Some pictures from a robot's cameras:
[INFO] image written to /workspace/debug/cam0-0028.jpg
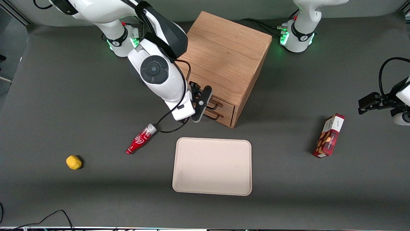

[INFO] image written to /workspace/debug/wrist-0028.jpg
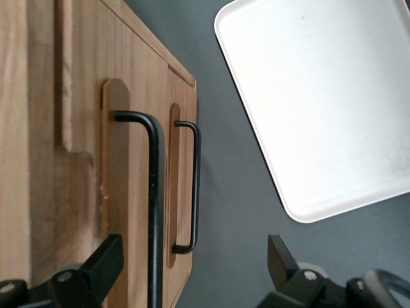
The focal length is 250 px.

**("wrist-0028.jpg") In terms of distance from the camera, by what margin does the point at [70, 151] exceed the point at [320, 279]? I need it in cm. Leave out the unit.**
3.0

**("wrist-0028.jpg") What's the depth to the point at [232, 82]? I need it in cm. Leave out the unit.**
42.0

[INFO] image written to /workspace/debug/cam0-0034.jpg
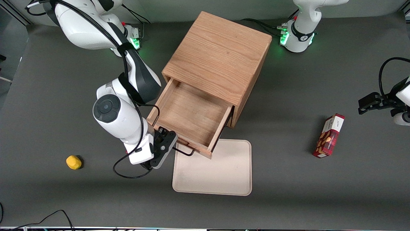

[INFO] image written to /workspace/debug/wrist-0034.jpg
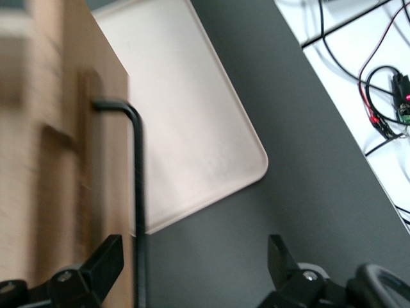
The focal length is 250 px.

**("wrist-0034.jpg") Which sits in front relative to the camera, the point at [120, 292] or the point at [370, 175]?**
point at [120, 292]

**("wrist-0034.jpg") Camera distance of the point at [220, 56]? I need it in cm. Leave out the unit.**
44.4

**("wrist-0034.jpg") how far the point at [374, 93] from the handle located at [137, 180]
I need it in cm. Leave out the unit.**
46.9

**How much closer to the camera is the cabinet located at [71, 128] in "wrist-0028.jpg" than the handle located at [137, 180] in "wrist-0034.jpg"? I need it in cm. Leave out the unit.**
6.7

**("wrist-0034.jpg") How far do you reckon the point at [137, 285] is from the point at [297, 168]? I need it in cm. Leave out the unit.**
33.3

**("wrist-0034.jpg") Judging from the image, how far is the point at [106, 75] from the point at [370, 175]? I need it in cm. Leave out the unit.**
44.6

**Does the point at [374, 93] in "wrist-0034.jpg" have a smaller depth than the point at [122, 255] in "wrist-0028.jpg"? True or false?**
false

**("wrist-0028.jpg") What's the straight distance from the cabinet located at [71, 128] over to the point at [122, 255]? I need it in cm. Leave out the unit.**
7.6

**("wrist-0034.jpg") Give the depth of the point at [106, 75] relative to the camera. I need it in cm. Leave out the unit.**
20.1

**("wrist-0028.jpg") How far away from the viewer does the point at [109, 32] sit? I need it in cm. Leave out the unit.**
15.5

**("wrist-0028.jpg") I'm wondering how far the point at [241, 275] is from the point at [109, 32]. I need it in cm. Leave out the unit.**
42.3

